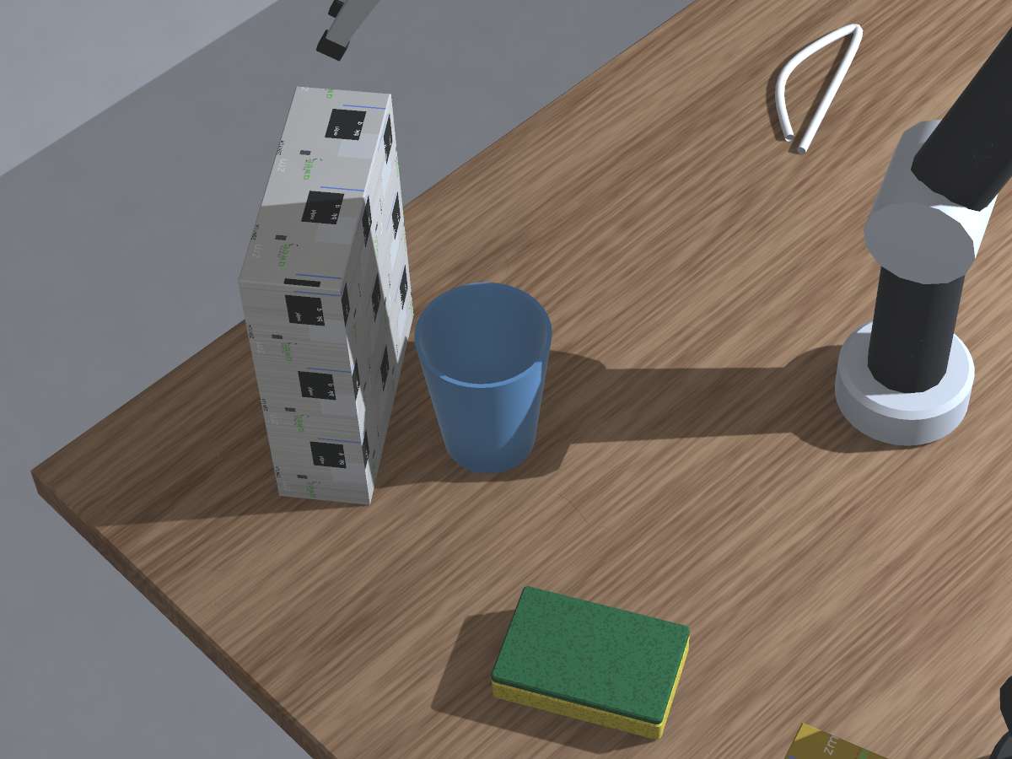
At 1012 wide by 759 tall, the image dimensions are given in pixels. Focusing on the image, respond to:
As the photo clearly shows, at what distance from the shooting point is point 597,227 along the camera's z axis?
5.046 feet

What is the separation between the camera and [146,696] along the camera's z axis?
219.9cm

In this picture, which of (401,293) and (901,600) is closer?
(901,600)

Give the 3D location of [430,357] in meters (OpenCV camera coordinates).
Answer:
(-0.047, -0.014, 1.374)

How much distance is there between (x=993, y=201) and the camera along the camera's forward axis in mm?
1284

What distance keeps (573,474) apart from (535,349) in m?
0.087

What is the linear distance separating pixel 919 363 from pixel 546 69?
1448 millimetres

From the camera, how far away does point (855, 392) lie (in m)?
1.396

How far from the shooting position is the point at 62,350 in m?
2.488

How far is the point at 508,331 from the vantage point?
54.75 inches

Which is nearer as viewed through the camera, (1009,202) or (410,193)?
(1009,202)

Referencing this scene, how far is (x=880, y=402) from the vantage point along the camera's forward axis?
1.388 metres

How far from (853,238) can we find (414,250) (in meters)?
0.306

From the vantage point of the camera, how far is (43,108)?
2737 mm

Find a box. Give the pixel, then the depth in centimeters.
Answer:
(329, 293), 123.5 centimeters

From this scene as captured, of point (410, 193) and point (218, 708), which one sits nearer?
point (218, 708)

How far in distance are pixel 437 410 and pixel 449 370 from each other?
40 millimetres

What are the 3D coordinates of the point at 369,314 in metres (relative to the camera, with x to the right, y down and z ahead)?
(-0.083, -0.040, 1.329)
